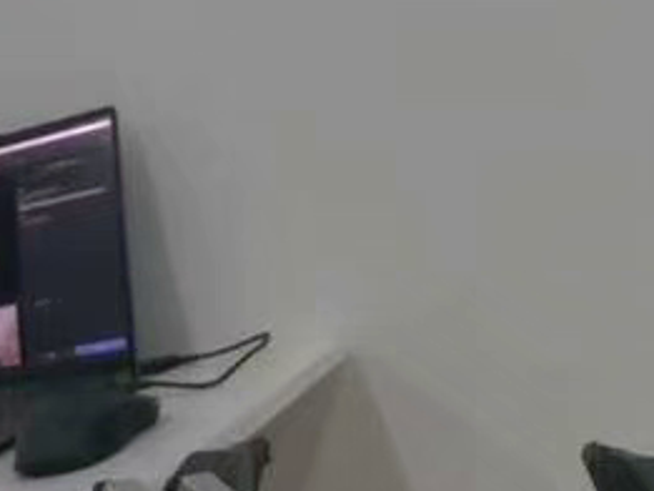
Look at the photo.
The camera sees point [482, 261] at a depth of 69.9 centimetres.
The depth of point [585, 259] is 67.1 centimetres.
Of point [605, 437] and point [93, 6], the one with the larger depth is point [93, 6].
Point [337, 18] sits 72.0 centimetres from the camera.
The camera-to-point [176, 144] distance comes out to 78.2 centimetres.
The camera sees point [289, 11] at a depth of 73.4 centimetres.
